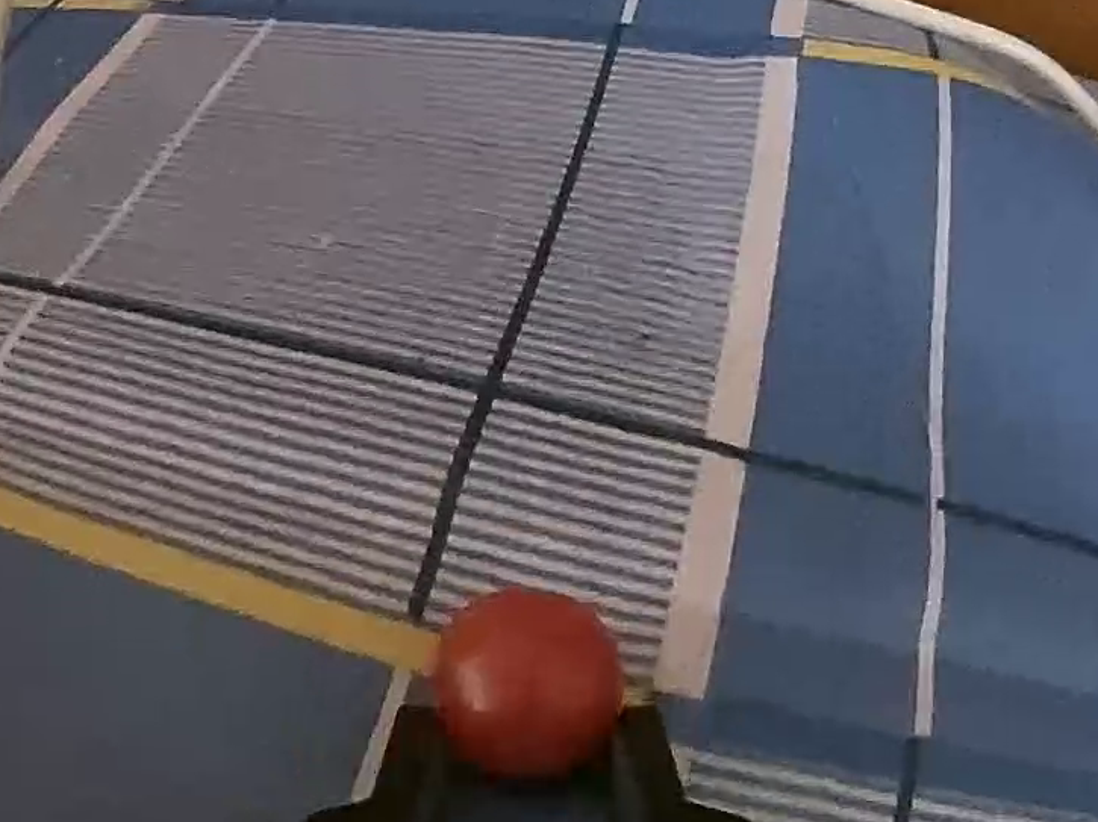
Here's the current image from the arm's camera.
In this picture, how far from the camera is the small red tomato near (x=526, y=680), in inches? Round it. 4 inches.
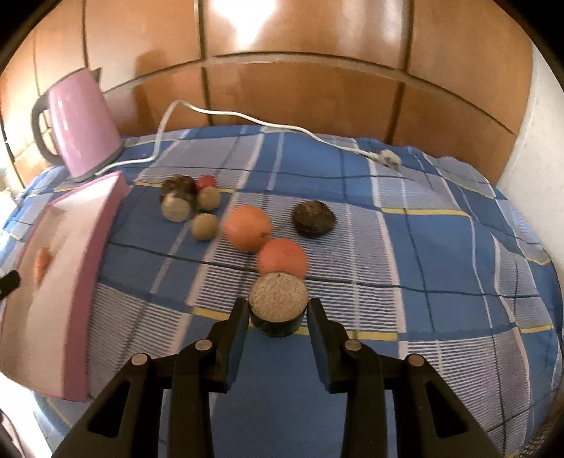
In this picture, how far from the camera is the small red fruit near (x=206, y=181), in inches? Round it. 9 inches.
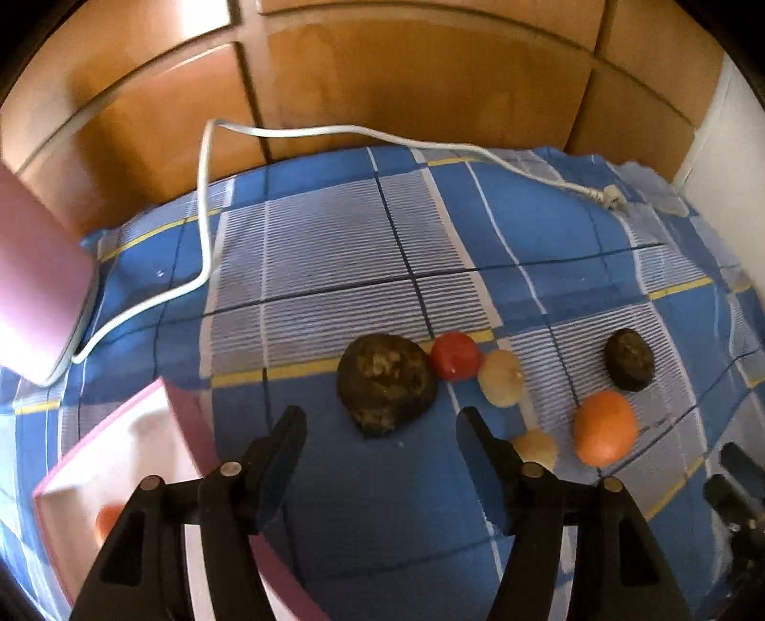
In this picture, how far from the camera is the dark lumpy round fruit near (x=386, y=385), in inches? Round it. 5 inches.
